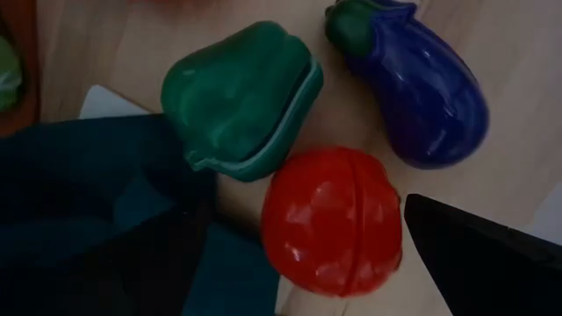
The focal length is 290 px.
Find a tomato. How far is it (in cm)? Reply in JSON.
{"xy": [334, 219], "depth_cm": 8.6}
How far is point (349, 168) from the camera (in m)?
0.091
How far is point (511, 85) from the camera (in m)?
0.116
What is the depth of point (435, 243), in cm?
8.9
